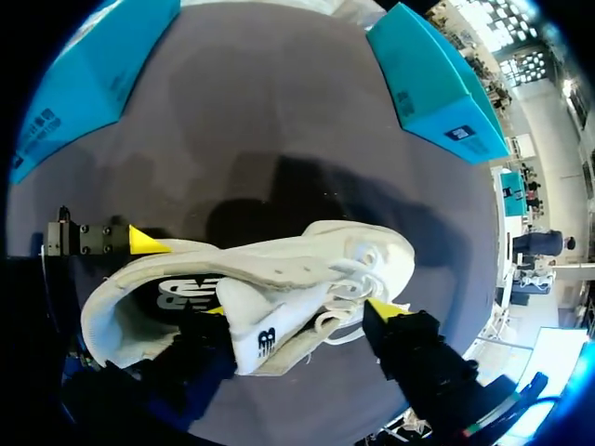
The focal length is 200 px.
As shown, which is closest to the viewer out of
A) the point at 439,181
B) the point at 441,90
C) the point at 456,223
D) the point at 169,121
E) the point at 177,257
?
the point at 177,257

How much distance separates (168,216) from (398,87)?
38.9 cm

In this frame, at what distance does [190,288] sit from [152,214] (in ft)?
0.28

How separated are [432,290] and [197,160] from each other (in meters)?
0.40

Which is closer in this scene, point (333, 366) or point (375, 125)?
point (333, 366)

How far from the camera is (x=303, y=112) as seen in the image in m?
0.20

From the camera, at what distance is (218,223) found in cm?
16.8

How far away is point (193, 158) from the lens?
15.8 cm

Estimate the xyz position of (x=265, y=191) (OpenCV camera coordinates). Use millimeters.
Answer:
(-44, -36, 186)

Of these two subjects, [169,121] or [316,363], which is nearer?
[169,121]

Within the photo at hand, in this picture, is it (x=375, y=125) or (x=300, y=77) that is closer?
(x=300, y=77)

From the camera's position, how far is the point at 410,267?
0.18 m

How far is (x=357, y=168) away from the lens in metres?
0.23

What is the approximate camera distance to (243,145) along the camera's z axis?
0.18 meters

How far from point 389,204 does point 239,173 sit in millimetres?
192

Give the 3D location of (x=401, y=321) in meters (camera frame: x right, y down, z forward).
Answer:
(0.042, 0.044, 0.077)

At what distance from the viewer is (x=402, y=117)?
0.27 meters

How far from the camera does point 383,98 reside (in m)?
0.27

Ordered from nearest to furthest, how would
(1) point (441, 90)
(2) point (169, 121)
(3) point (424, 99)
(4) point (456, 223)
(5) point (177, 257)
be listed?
(5) point (177, 257) < (2) point (169, 121) < (1) point (441, 90) < (3) point (424, 99) < (4) point (456, 223)

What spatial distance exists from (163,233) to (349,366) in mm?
278

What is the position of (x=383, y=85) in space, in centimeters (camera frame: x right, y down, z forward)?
(13.4, -26.1, 26.9)

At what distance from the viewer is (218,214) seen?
0.17 m

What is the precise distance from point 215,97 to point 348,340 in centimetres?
33.1
